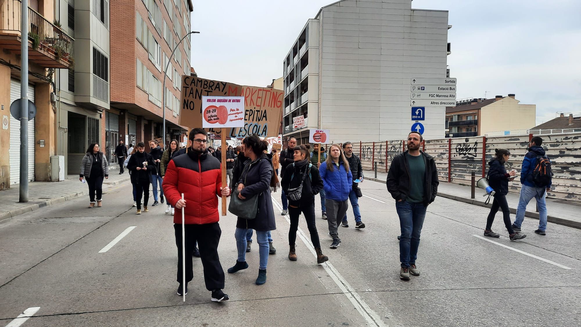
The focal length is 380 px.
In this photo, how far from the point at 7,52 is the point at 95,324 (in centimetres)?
1428

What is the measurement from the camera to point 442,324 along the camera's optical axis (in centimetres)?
355

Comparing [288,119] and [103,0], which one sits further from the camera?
[288,119]

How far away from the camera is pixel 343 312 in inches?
149

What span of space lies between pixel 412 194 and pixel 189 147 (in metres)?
2.84

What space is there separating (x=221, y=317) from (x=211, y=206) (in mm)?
1112

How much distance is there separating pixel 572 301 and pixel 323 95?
38.1m

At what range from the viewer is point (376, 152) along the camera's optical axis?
29609 mm

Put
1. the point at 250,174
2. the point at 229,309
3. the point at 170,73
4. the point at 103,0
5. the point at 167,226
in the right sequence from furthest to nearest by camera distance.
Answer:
the point at 170,73 > the point at 103,0 > the point at 167,226 > the point at 250,174 > the point at 229,309

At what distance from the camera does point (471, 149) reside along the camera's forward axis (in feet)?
57.7

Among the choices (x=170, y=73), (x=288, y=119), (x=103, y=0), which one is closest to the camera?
(x=103, y=0)

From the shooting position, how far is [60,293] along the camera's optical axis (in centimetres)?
427

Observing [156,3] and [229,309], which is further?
[156,3]

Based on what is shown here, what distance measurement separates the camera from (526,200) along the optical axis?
24.8 feet

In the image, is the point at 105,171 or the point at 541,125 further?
the point at 541,125

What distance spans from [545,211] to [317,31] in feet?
127

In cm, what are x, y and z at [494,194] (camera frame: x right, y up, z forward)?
(387, -58, 726)

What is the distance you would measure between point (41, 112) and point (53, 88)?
122 centimetres

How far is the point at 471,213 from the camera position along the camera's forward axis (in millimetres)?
10664

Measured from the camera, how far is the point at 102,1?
22344 mm

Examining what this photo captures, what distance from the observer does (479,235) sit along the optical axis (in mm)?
7574

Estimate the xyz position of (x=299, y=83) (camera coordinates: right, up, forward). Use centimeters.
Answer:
(121, 1027, 4900)

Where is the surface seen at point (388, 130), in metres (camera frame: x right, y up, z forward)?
(10.98, 3.64, 42.84)
